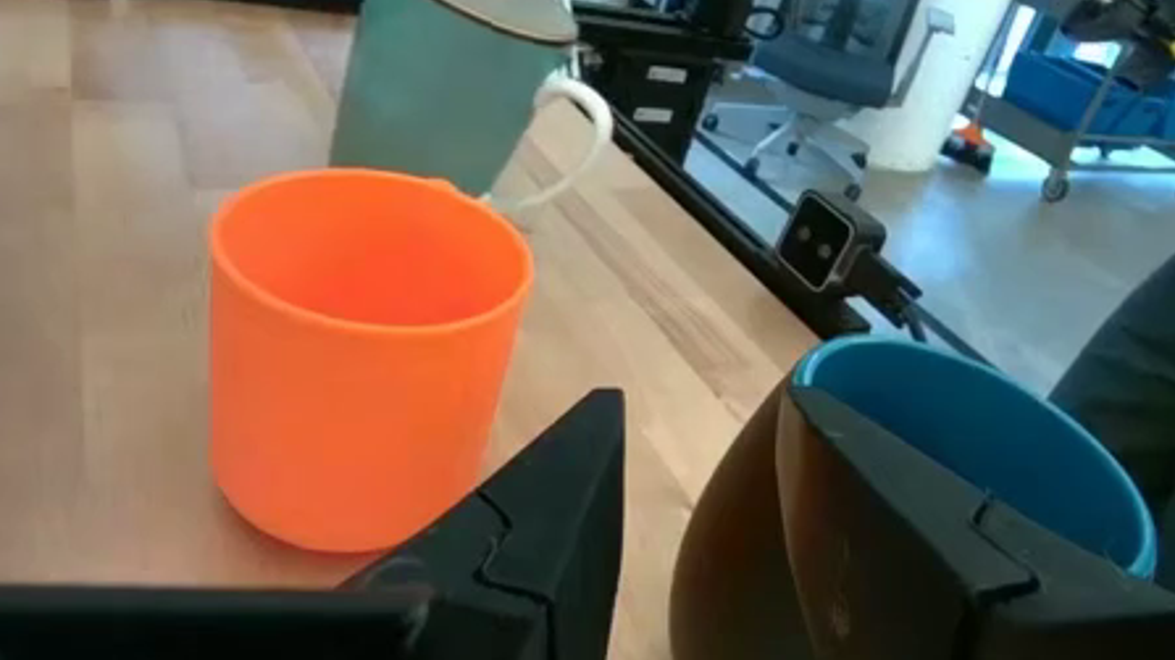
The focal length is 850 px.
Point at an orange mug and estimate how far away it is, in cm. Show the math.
Pixel: (358, 361)
Edges: (211, 360), (508, 360)
Apparent size = 508 - 211 = 297 px
Real size ~ 7.7 cm
Distance from the camera = focal length * real size / apparent size = 850 * 7.7 / 297 = 22.0 cm
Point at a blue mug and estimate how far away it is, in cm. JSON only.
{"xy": [1008, 429], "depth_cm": 22.8}
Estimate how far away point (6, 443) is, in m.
0.254
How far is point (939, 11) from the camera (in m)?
3.299
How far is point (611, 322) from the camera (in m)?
0.407
